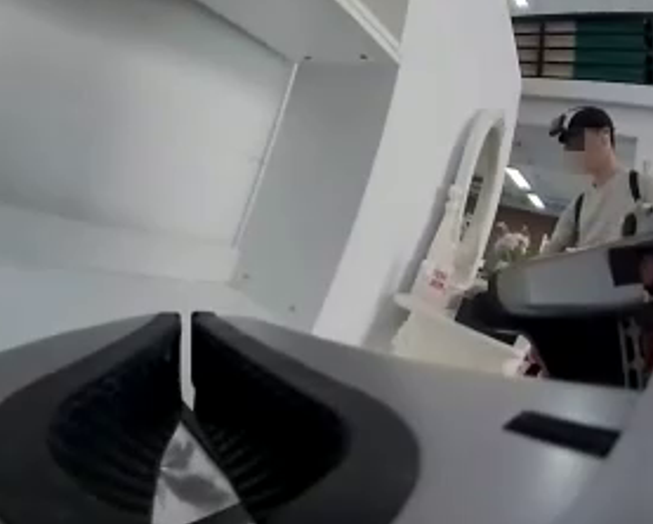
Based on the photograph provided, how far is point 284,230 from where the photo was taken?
700 mm

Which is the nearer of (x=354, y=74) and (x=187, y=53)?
(x=187, y=53)

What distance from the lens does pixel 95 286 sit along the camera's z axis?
0.458 m

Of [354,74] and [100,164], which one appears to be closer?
[100,164]

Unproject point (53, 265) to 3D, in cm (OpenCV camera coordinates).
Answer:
(-39.9, 3.1, 44.0)

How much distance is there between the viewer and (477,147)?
1.444 metres

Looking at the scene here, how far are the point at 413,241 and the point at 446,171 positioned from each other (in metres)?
0.318

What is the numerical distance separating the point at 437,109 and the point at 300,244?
85.4cm

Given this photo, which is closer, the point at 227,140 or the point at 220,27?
the point at 220,27

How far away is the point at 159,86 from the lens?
1.643 feet

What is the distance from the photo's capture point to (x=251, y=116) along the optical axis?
0.671 metres

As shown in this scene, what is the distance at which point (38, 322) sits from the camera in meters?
0.315

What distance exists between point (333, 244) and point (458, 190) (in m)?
0.964

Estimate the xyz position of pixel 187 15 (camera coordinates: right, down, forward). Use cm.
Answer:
(-21.5, -42.2, 48.2)

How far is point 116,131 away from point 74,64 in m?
0.133

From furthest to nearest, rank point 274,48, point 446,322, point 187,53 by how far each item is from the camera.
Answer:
point 446,322 → point 274,48 → point 187,53

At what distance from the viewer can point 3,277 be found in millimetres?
337

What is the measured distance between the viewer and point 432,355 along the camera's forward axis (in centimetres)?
131.0

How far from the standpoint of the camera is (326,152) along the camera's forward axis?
2.151ft

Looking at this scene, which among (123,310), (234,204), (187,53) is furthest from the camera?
(234,204)

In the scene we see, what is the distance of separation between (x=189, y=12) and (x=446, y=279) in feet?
3.687

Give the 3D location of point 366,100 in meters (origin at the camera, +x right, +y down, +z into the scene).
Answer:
(0.084, -0.276, 0.613)

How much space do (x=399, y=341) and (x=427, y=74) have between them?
0.905m
